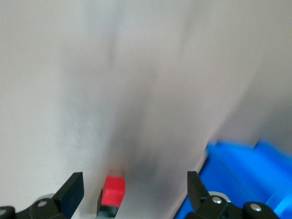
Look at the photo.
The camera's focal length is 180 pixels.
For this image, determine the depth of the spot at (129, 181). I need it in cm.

Its depth is about 36.5 cm.

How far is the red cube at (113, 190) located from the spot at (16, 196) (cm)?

I get 18.6 cm.

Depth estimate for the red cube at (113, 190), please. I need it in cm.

It's about 32.7 cm away.

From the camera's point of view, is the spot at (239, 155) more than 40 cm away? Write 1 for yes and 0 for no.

0

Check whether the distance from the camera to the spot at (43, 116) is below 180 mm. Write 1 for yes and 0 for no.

0

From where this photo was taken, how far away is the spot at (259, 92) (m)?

The depth is 0.324 m.

